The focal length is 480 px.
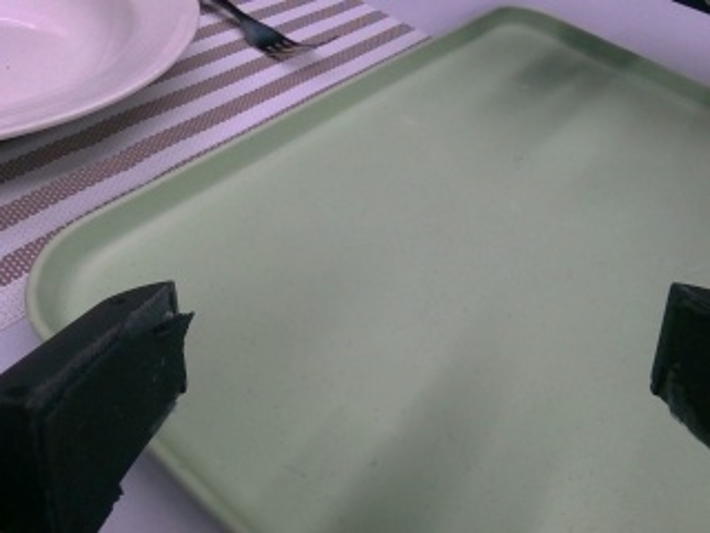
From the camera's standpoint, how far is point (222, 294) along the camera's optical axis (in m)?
0.17

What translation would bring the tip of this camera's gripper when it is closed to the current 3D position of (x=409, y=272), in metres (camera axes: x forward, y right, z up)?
(0.078, 0.007, 0.005)

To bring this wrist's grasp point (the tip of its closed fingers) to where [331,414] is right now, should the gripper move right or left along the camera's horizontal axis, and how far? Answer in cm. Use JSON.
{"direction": "left", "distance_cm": 2.2}

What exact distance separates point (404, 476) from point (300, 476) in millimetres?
30

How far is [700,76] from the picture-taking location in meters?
0.35

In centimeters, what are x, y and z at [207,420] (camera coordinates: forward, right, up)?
(14.4, -4.4, -4.6)

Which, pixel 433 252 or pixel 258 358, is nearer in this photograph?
pixel 258 358

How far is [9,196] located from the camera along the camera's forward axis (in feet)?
0.62

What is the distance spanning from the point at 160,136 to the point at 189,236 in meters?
0.07

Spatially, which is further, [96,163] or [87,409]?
[96,163]

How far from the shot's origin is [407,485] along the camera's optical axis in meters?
0.14

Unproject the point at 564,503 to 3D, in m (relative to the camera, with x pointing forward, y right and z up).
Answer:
(0.142, 0.063, -0.071)

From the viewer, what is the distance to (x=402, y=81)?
0.917 feet

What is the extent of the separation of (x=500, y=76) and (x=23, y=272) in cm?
27.5

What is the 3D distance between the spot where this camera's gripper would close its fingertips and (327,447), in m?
0.06

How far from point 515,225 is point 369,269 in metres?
0.08

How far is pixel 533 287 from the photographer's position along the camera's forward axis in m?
0.20

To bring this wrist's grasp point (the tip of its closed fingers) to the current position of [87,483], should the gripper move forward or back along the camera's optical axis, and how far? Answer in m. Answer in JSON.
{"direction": "back", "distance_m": 0.050}

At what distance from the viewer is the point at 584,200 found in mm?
236

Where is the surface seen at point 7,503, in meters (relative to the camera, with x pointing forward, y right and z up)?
(0.056, -0.039, -0.027)

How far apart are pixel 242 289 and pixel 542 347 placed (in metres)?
0.11

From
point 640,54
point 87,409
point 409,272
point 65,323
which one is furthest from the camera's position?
point 640,54

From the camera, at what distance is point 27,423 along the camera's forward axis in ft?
0.18

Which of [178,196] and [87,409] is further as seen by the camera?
[178,196]

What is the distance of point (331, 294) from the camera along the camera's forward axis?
0.18m

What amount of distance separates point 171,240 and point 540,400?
0.477 feet

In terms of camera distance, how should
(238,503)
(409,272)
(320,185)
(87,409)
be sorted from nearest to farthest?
(87,409), (238,503), (409,272), (320,185)
